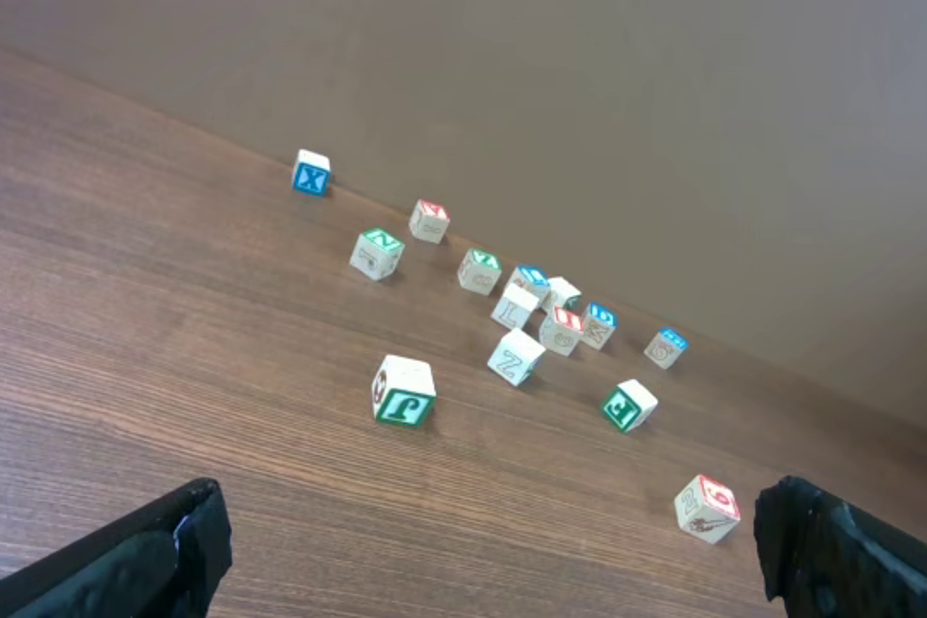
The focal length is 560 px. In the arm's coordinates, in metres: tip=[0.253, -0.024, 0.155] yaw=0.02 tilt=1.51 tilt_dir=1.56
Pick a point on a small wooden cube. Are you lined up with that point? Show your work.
Small wooden cube: pixel (704, 505)
Where the gripper would land if lowered vertically: below the image
Gap right in the image ≈ 0.226 m
Gap up in the image ≈ 0.200 m
Image right, in the arm's axes = (cos(yaw), sin(yaw)) = (cos(0.02), sin(0.02)) = (1.000, 0.020)
Image up, in the arm's axes = (-sin(yaw), cos(yaw)) = (-0.020, 1.000)
Move = gap right × image right + gap up × image up = 0.226 × (1.000, 0.020) + 0.200 × (-0.020, 1.000) = (0.222, 0.205) m
Goal = tip + move = (0.253, -0.024) + (0.222, 0.205) = (0.475, 0.181) m
Length of the move = √(0.222² + 0.205²) = 0.302 m
Lined up (within 0.02 m)? 0.302 ≥ 0.02, so no
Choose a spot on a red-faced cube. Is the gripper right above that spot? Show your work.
Red-faced cube: pixel (560, 328)
Where the gripper would land if lowered vertically: below the image
Gap right in the image ≈ 0.128 m
Gap up in the image ≈ 0.365 m
Image right, in the arm's axes = (cos(yaw), sin(yaw)) = (cos(0.02), sin(0.02)) = (1.000, 0.020)
Image up, in the arm's axes = (-sin(yaw), cos(yaw)) = (-0.020, 1.000)
Move = gap right × image right + gap up × image up = 0.128 × (1.000, 0.020) + 0.365 × (-0.020, 1.000) = (0.121, 0.368) m
Goal = tip + move = (0.253, -0.024) + (0.121, 0.368) = (0.374, 0.344) m
Length of the move = √(0.121² + 0.368²) = 0.387 m
Lined up (within 0.02 m)? 0.387 ≥ 0.02, so no
